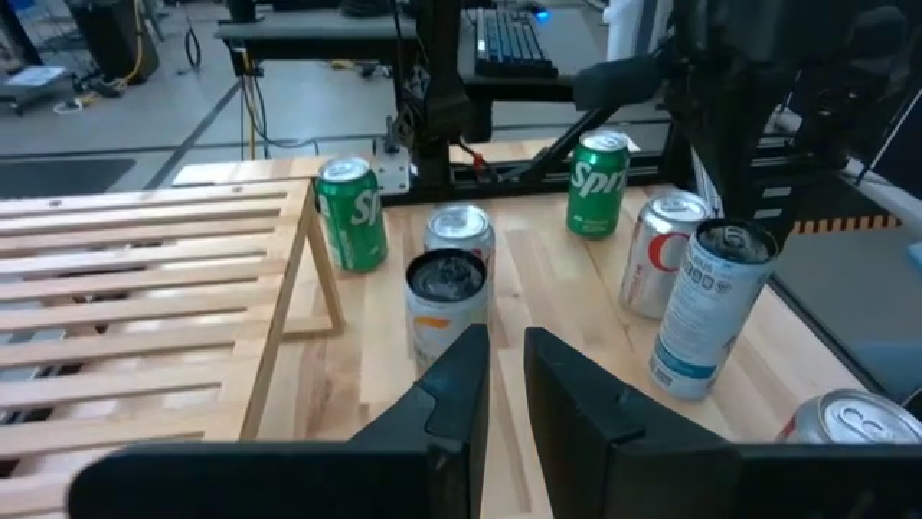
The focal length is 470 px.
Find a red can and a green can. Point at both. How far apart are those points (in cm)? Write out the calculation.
Red can: pixel (677, 209), depth ≈ 42.3 cm
Green can: pixel (347, 180), depth ≈ 47.6 cm
Gap in the image plane ≈ 31.5 cm
Depth gap = 47.6 − 42.3 = 5.3 cm
Straight-line distance = √(gap in the image plane² + depth gap²) = √(31.5² + 5.3²) = 31.9 cm
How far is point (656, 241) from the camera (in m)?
0.426
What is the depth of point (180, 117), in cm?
301.7
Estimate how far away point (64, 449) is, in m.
0.198
